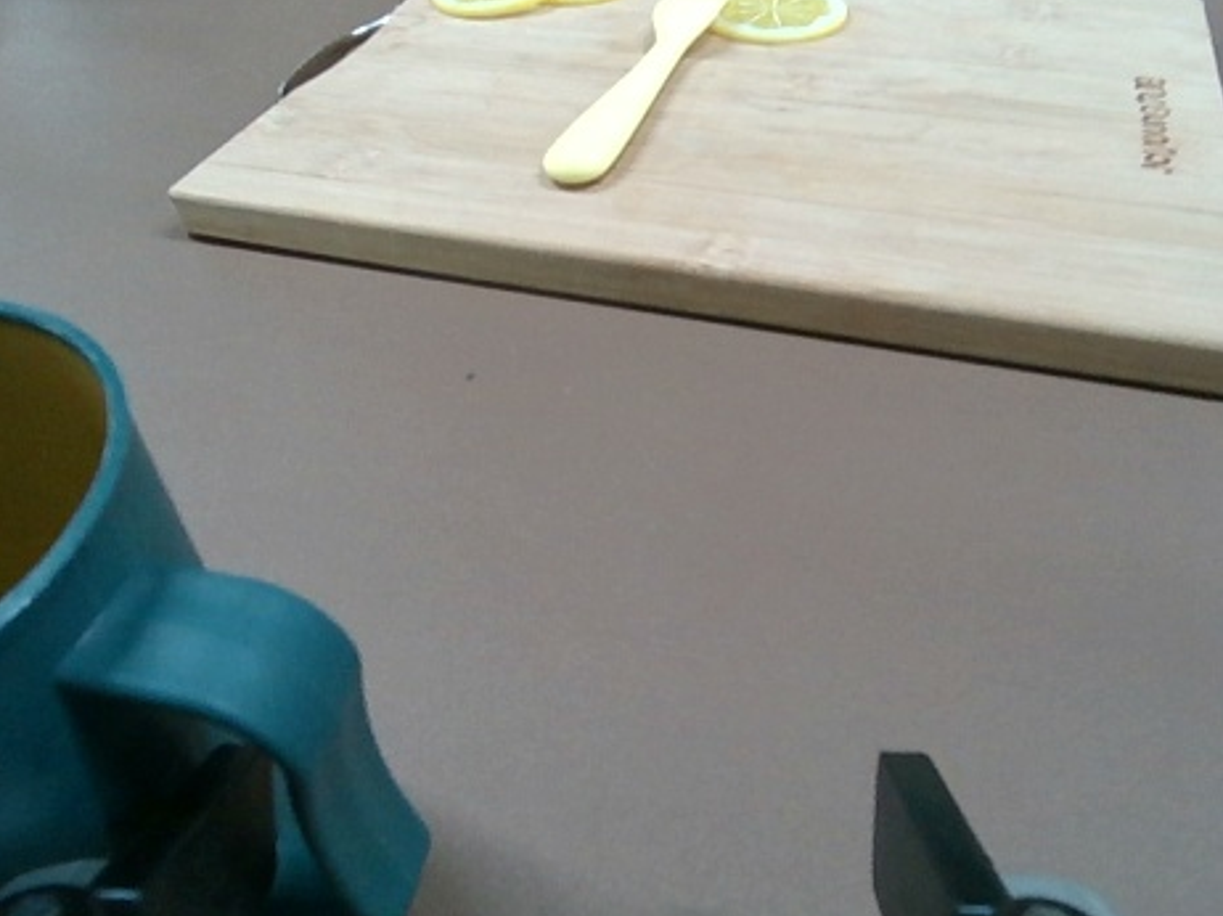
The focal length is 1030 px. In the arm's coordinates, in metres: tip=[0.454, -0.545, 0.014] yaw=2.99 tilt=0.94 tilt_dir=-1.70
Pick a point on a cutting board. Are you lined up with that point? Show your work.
Cutting board: pixel (988, 170)
Where the gripper would land, going straight down: (588, 871)
Offset right in the image ≈ 0.121 m
Offset up in the image ≈ 0.208 m
Image right, in the arm's axes = (cos(yaw), sin(yaw)) = (cos(2.99), sin(2.99)) = (-0.989, 0.151)
Image up, in the arm's axes = (-sin(yaw), cos(yaw)) = (-0.151, -0.989)
Move = offset right · image right + offset up · image up = 0.121 · (-0.989, 0.151) + 0.208 · (-0.151, -0.989) = (-0.151, -0.187) m
New position = tip + move = (0.454, -0.545) + (-0.151, -0.187) = (0.303, -0.732) m
Length of the move = √((-0.151)² + (-0.187)²) = 0.240 m
Lined up (within 0.02 m)? 0.240 ≥ 0.02, so no
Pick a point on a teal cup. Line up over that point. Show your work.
Teal cup: pixel (17, 657)
Where the gripper would land, going straight down: (588, 871)
Offset right in the image ≈ -0.046 m
Offset up in the image ≈ -0.023 m, ignoring height (the point only appears above the landing spot because of the viewpoint)
Image right, in the arm's axes = (cos(yaw), sin(yaw)) = (cos(2.99), sin(2.99)) = (-0.989, 0.151)
Image up, in the arm's axes = (-sin(yaw), cos(yaw)) = (-0.151, -0.989)
Move = offset right · image right + offset up · image up = -0.046 · (-0.989, 0.151) + (-0.023) · (-0.151, -0.989) = (0.049, 0.016) m
New position = tip + move = (0.454, -0.545) + (0.049, 0.016) = (0.503, -0.529) m
Length of the move = √(0.049² + 0.016²) = 0.052 m
Lined up before the move (within 0.02 m)? 0.052 ≥ 0.02, so no
